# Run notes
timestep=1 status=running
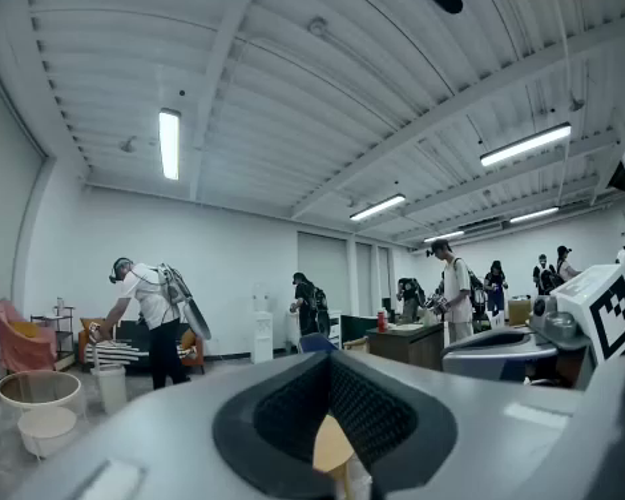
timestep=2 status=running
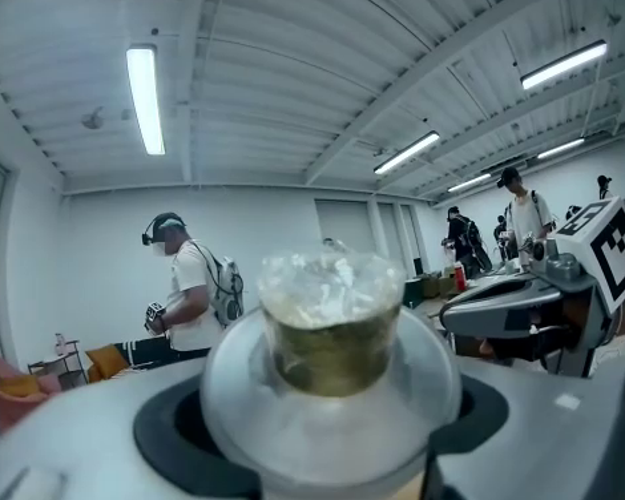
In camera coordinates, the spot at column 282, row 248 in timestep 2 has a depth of 342cm.
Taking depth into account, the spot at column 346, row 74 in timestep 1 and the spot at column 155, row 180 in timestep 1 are 334cm apart.
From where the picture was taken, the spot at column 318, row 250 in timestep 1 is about 489cm away.
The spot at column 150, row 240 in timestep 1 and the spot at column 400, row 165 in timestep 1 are 419cm apart.
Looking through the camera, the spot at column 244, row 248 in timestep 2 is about 311cm away.
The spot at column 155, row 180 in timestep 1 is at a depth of 289cm.
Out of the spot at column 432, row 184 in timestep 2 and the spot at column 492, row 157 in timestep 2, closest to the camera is the spot at column 492, row 157 in timestep 2.
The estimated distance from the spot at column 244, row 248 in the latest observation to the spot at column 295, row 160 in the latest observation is 164cm.
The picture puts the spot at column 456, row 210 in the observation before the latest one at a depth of 419cm.
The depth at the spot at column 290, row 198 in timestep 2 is 369cm.
